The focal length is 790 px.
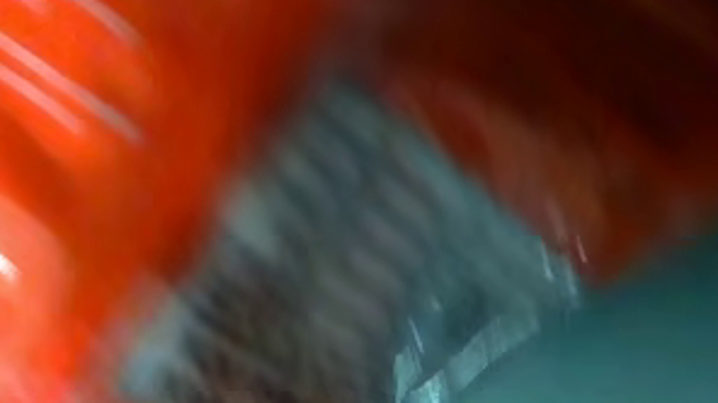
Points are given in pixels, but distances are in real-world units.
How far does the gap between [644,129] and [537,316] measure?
0.095ft

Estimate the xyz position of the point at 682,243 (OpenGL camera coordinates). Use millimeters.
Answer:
(42, -6, -107)

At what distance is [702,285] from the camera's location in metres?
0.110

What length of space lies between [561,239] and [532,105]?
0.019 m

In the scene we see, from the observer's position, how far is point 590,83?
9.6cm

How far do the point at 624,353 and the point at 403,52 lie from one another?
0.056 meters

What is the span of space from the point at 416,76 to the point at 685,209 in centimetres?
4.0

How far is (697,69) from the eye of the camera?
3.81 inches

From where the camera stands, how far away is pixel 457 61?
93 millimetres

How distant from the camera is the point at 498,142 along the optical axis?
97 mm

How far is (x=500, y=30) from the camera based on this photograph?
92mm

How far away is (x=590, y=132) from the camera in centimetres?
9.8

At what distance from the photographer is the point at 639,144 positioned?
0.327ft

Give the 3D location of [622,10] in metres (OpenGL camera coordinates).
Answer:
(0.030, 0.022, -0.094)

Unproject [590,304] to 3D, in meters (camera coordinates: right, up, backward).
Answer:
(0.032, -0.014, -0.111)

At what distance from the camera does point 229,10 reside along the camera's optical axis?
89 millimetres
